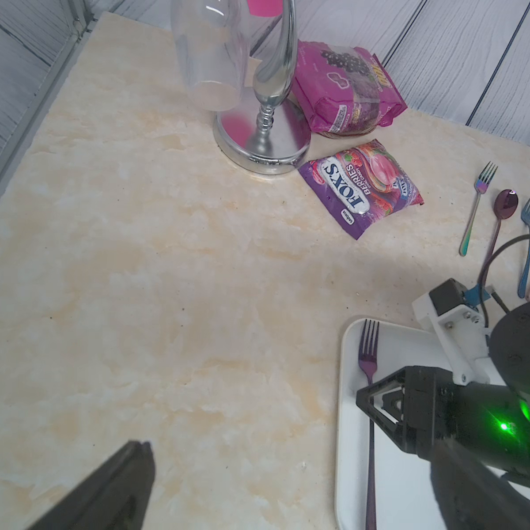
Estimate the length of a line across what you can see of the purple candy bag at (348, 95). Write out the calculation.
Real size ≈ 14.1 cm
Opposite edges: (344, 135), (355, 47)
Size in the image = sqrt((355 - 344)^2 + (135 - 47)^2) = 89 px
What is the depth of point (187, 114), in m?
0.425
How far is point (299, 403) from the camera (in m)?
0.312
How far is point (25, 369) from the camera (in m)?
0.266
